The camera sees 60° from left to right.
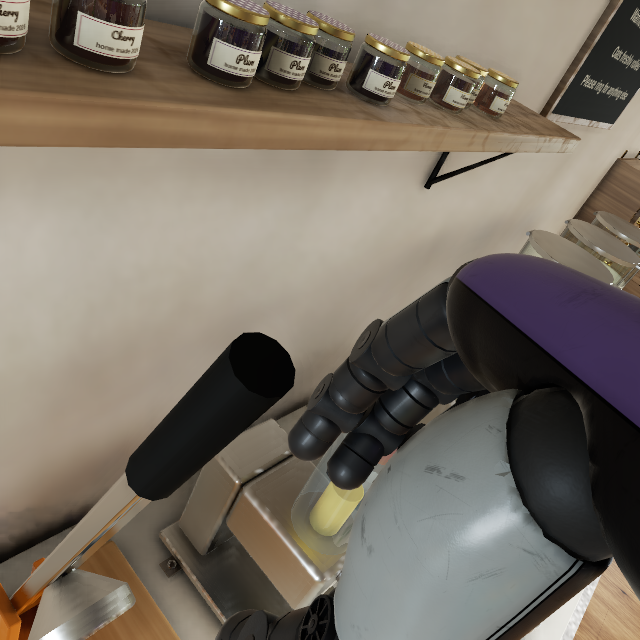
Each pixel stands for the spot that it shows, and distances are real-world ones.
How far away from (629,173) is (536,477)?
196.1cm

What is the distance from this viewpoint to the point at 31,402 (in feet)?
1.850

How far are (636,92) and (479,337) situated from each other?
1.517m

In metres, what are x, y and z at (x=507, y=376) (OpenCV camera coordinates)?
(0.051, 0.015, 0.151)

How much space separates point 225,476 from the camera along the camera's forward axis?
27.76 inches

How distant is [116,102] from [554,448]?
238 millimetres

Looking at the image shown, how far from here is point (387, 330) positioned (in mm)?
259

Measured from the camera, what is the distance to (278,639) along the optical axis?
18.1cm

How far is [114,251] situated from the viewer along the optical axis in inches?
20.03

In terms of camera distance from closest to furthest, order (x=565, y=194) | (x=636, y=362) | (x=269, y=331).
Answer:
(x=636, y=362)
(x=269, y=331)
(x=565, y=194)

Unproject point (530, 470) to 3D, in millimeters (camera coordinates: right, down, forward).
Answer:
(45, 32, 117)

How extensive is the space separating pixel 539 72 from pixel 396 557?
0.977 meters

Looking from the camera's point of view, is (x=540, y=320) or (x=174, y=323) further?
(x=174, y=323)

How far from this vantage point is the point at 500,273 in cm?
17.9

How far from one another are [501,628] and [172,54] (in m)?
0.349

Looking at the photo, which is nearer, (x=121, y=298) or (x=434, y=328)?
(x=434, y=328)

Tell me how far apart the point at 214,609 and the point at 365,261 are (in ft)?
1.856

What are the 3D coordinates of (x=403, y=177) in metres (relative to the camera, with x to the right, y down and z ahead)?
(0.124, -0.212, 0.818)

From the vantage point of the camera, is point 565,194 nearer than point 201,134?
No

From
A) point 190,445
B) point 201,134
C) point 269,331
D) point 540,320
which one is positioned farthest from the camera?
point 269,331

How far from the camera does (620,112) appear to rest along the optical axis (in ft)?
4.531

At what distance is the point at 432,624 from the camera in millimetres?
128

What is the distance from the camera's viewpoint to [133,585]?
0.712m
